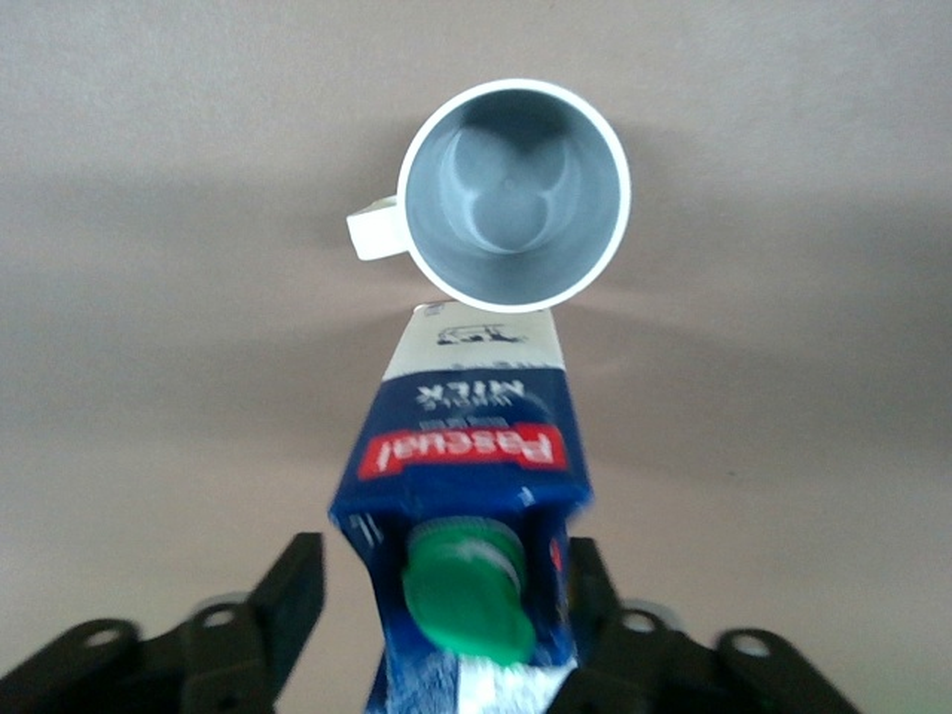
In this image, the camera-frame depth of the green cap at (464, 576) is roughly 13.6cm.
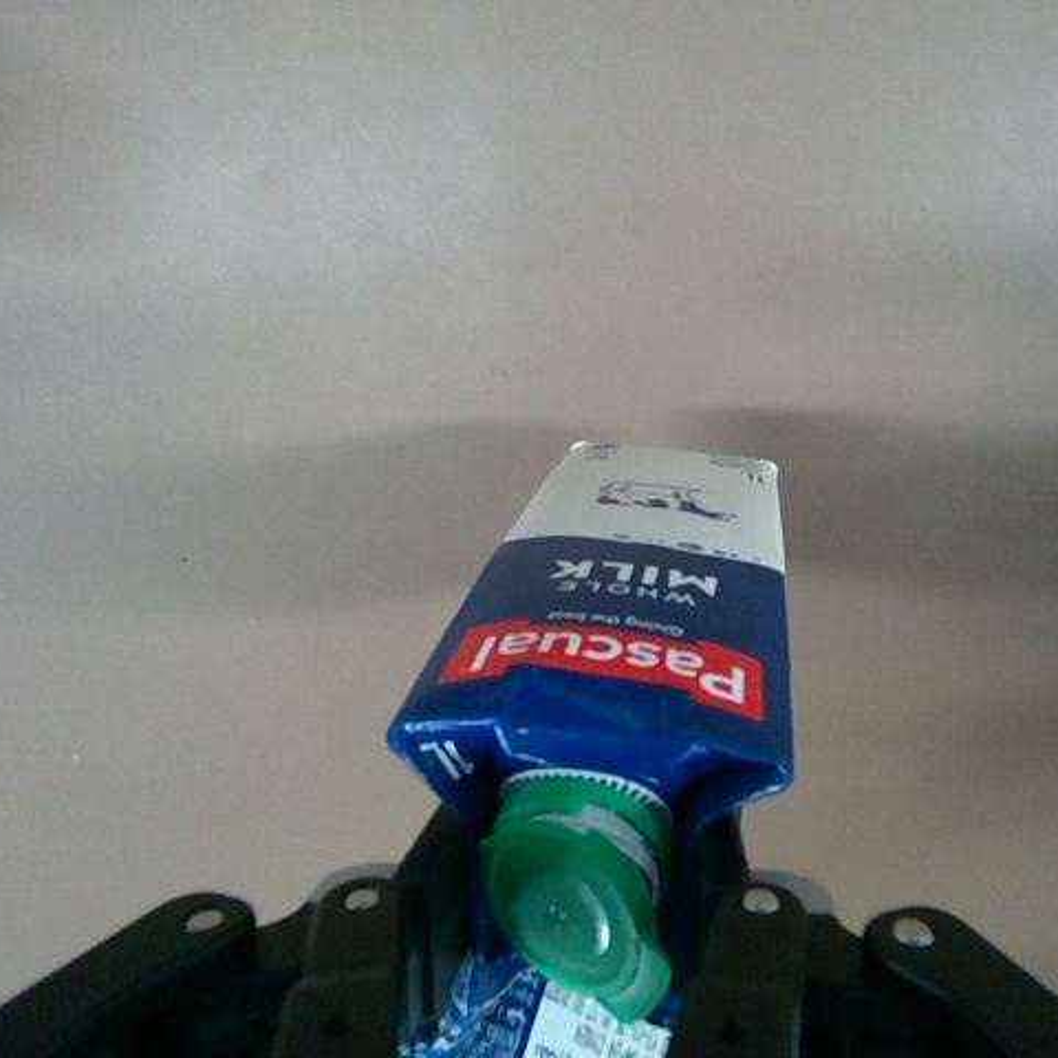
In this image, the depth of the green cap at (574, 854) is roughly 12.4cm.
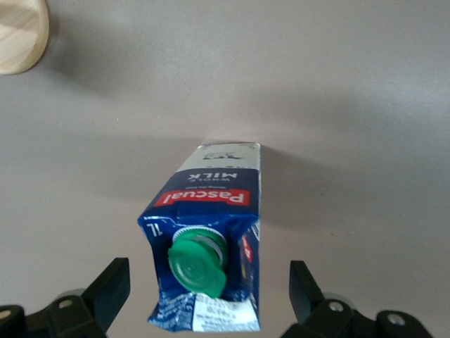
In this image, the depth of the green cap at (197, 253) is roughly 13.6cm.
